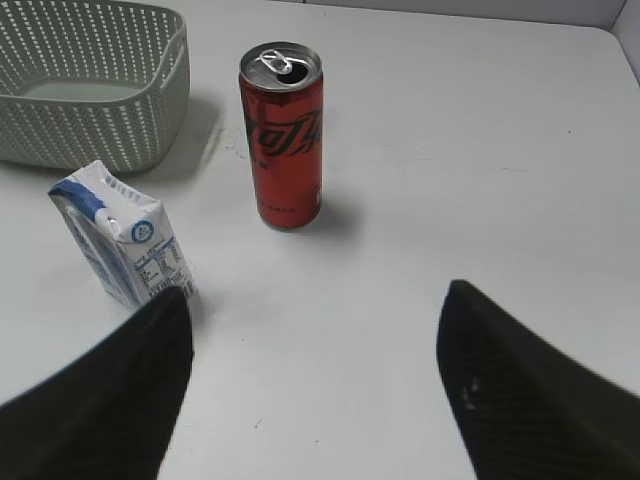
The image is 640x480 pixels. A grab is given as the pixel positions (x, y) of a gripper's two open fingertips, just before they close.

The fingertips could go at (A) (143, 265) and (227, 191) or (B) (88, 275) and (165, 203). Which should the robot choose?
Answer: B

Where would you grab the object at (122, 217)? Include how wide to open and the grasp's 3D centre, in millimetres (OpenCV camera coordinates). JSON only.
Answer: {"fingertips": [[59, 263], [155, 190]], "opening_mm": 74, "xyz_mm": [-133, 2, 311]}

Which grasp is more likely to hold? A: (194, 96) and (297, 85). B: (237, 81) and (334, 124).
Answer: B

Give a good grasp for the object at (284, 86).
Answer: [[225, 106], [338, 100]]

